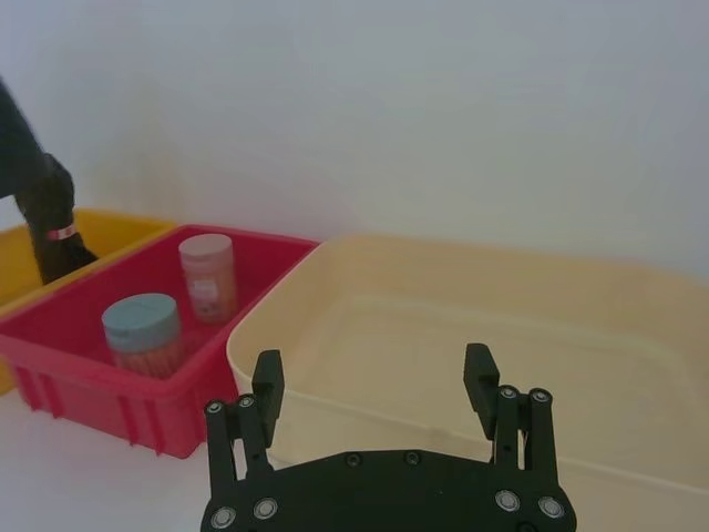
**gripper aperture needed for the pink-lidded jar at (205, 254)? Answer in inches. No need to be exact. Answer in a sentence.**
A gripper closing on the pink-lidded jar at (205, 254) needs an opening of about 2 inches.

